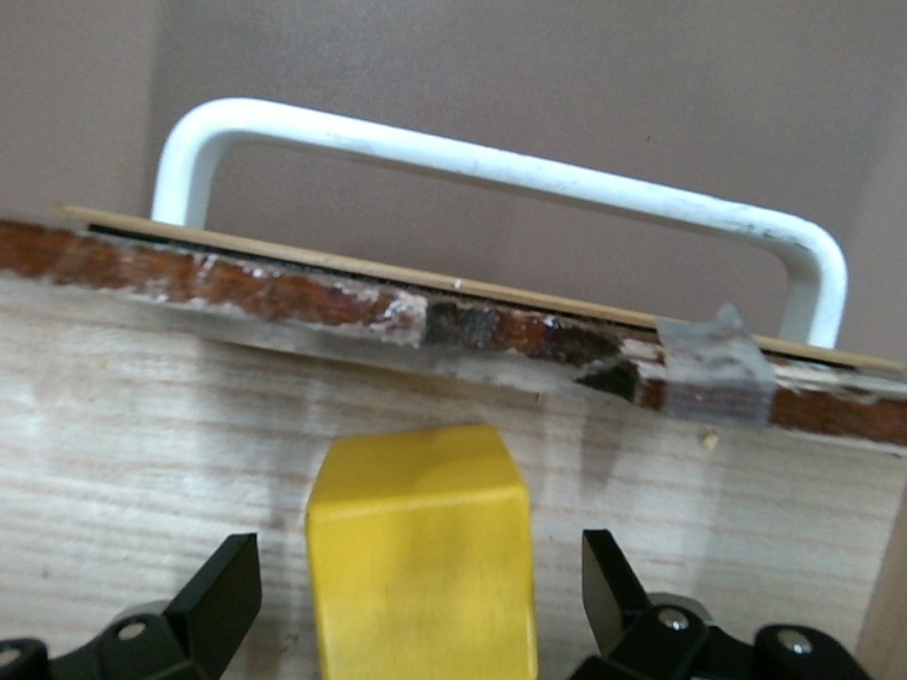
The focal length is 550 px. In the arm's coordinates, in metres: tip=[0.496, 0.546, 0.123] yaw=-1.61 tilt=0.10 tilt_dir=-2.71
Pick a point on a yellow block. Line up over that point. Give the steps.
Yellow block: pixel (420, 553)
Going straight down, the gripper lands at: (421, 541)
Error right in the image ≈ 0.001 m
Error up in the image ≈ 0.024 m (measured in the arm's xy plane; from this camera angle, the point appears below the landing spot)
Image right, in the arm's axes = (cos(yaw), sin(yaw)) = (cos(-1.61), sin(-1.61)) = (-0.039, -0.999)
Image up, in the arm's axes = (-sin(yaw), cos(yaw)) = (0.999, -0.039)
Move = error right × image right + error up × image up = 0.001 × (-0.039, -0.999) + 0.024 × (0.999, -0.039) = (0.024, -0.002) m
Target = tip + move = (0.496, 0.546) + (0.024, -0.002) = (0.520, 0.544) m
Length of the move = √(0.024² + (-0.002)²) = 0.024 m
Lined up already (within 0.02 m)? 0.024 ≥ 0.02, so no
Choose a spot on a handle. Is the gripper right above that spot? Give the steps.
Handle: pixel (495, 165)
Going straight down, the gripper lands at: (421, 541)
Error right in the image ≈ 0.019 m
Error up in the image ≈ 0.106 m
Image right, in the arm's axes = (cos(yaw), sin(yaw)) = (cos(-1.61), sin(-1.61)) = (-0.039, -0.999)
Image up, in the arm's axes = (-sin(yaw), cos(yaw)) = (0.999, -0.039)
Move = error right × image right + error up × image up = 0.019 × (-0.039, -0.999) + 0.106 × (0.999, -0.039) = (0.105, -0.023) m
Target = tip + move = (0.496, 0.546) + (0.105, -0.023) = (0.601, 0.523) m
Length of the move = √(0.105² + (-0.023)²) = 0.107 m
Lined up (within 0.02 m)? 0.107 ≥ 0.02, so no
